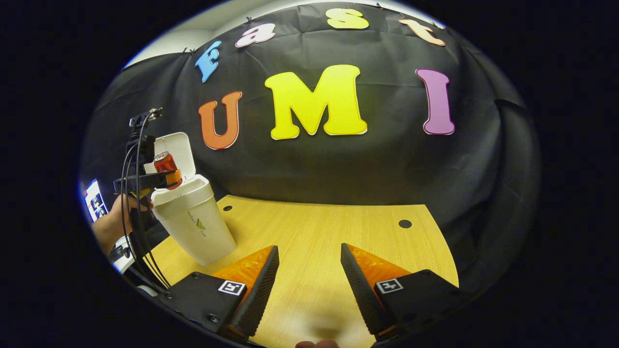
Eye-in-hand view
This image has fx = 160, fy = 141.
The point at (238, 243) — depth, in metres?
That's 0.476 metres.

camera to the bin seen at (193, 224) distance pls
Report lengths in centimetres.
Approximately 30.9 centimetres.

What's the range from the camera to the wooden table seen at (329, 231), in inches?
Roughly 20.6 inches from the viewpoint.

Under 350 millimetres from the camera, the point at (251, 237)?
no

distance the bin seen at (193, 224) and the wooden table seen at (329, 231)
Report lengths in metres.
Looks like 0.445 metres.

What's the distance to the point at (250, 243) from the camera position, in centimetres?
47.8 centimetres or so.

